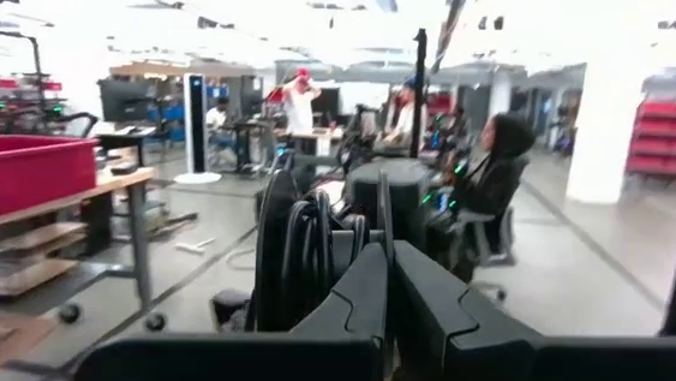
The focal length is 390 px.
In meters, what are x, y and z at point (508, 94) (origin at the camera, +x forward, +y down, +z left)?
(5.225, -1.317, -2.341)

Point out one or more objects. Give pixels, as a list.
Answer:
- cord (325,233)

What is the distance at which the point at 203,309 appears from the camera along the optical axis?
2574mm

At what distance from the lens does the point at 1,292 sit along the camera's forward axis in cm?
187.8

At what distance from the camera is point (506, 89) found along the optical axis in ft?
17.131

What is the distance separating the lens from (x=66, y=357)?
210.6 centimetres

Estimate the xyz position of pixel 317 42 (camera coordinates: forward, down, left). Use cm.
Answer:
(554.6, -210.2, 28.4)

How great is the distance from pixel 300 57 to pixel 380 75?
3.856ft

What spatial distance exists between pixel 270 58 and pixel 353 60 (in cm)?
121.4

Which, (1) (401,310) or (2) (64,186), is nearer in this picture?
(1) (401,310)

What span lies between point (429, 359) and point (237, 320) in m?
0.220

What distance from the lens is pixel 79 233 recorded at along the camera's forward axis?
2329mm

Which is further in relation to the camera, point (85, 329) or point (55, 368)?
point (85, 329)

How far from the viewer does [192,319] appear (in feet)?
8.075

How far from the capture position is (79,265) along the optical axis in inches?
91.74

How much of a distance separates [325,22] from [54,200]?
15.285ft

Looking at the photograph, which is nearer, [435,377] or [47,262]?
[435,377]

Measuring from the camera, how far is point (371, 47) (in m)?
5.442
